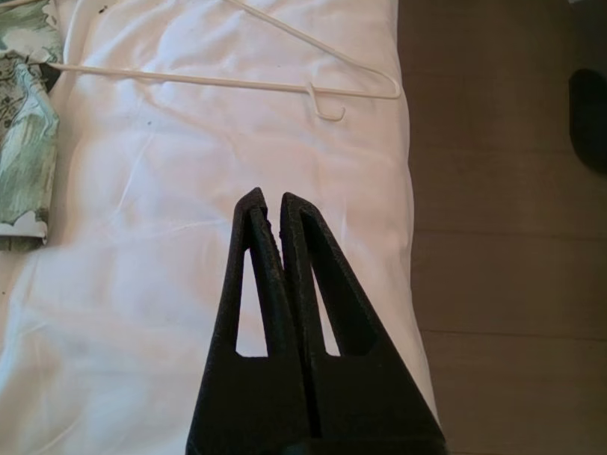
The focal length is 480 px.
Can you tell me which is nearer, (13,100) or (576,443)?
(13,100)

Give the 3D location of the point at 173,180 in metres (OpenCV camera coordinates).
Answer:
(-0.088, -0.031, 0.311)

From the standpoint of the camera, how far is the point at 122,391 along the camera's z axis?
0.245m

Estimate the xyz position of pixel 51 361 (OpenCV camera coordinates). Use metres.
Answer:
(-0.139, 0.074, 0.248)

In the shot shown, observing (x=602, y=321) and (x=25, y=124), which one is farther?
(x=602, y=321)

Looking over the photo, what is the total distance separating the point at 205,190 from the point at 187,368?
115 mm

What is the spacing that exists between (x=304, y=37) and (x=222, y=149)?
0.403 feet

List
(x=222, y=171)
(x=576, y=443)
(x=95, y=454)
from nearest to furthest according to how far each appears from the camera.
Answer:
1. (x=95, y=454)
2. (x=222, y=171)
3. (x=576, y=443)

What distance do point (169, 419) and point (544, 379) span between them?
0.793 m

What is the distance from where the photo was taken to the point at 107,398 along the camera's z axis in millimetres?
243

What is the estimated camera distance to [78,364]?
0.816 feet

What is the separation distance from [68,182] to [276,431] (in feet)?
0.940

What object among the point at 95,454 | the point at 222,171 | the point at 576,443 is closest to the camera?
the point at 95,454

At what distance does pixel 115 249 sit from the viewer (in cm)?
28.6

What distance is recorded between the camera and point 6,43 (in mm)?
328

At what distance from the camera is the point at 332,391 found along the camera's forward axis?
77 mm

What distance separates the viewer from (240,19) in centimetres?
38.0

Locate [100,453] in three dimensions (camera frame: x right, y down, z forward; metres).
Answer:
(-0.105, 0.117, 0.234)

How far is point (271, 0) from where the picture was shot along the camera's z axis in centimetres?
39.2

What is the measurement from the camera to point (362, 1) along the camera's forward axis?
0.408 metres

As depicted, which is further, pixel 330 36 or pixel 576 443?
pixel 576 443

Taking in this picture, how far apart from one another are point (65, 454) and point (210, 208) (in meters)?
0.161

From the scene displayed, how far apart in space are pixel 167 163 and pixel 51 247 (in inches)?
3.65
